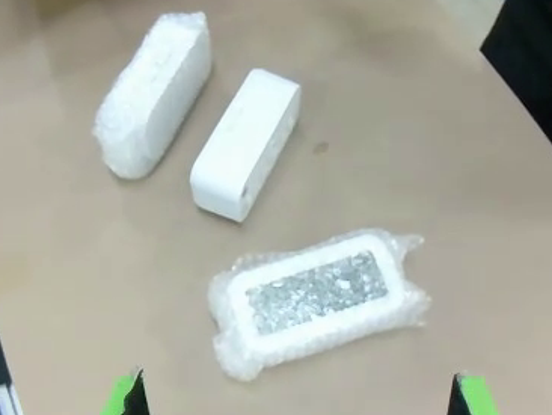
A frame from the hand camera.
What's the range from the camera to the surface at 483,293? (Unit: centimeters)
47.9
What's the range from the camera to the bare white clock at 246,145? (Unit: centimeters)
46.1
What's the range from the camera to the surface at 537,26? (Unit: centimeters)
63.6
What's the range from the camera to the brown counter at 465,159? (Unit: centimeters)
54.2
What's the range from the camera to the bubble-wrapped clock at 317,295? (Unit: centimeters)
42.3
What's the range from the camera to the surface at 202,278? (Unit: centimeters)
48.3
